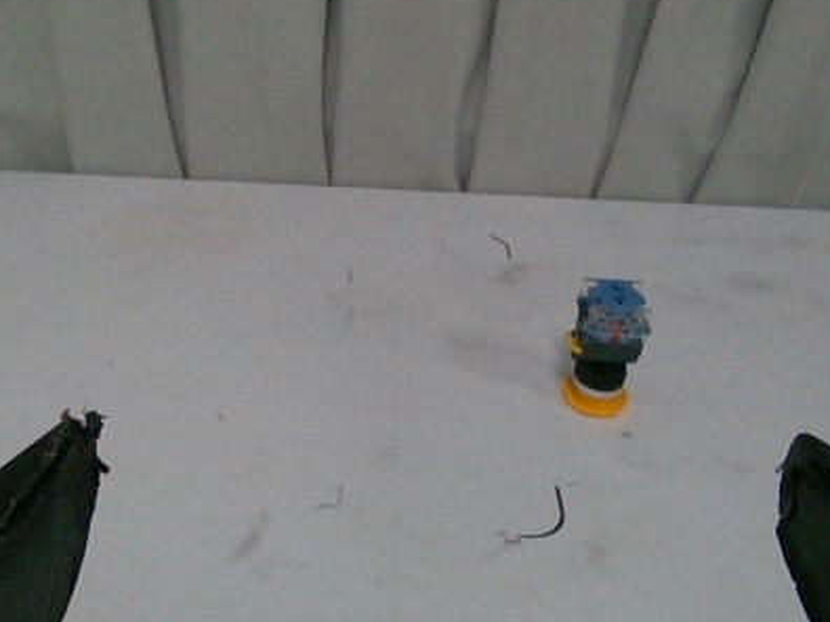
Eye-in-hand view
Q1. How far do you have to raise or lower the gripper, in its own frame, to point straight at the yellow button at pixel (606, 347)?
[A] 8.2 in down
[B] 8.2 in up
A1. A

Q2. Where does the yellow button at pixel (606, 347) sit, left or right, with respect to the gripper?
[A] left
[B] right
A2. B

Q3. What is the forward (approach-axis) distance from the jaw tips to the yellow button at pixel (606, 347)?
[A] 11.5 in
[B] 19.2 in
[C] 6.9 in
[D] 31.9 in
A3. A

